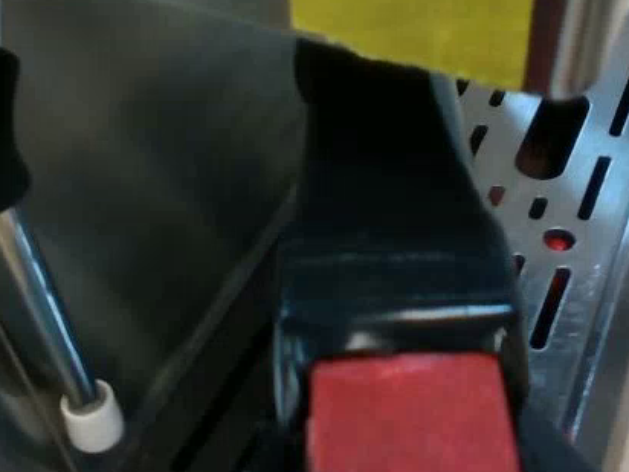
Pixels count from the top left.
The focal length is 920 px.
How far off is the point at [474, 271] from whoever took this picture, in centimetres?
roughly 9.2 centimetres

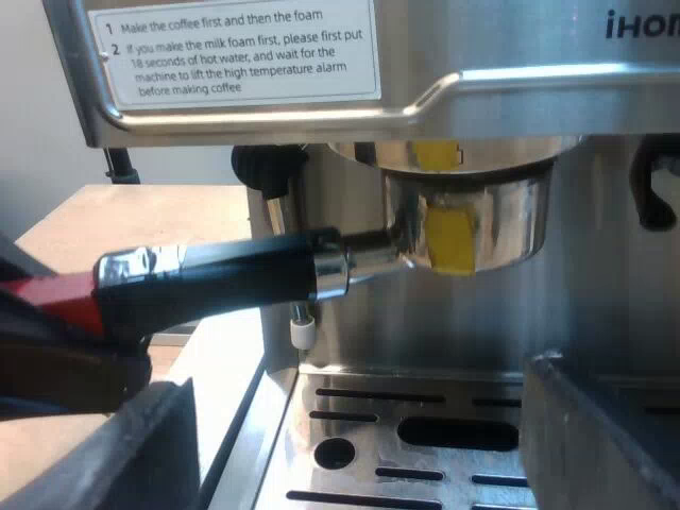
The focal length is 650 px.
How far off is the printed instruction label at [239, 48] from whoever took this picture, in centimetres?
roughly 15.6 centimetres

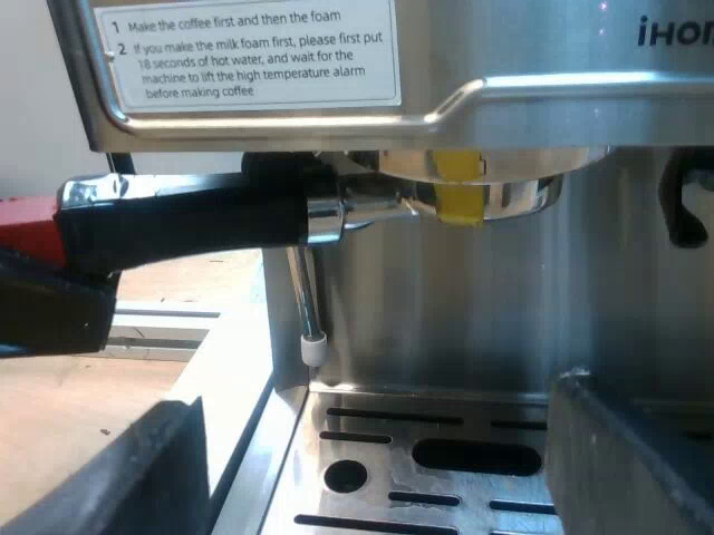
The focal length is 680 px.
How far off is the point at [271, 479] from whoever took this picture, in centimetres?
roughly 30.4 centimetres

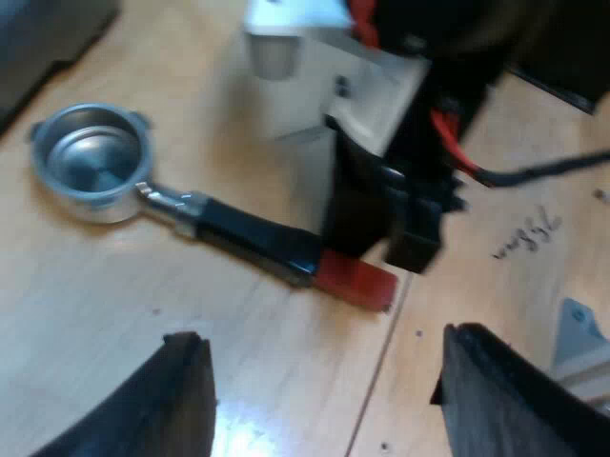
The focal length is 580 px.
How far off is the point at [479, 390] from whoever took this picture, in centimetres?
roughly 9.7 centimetres

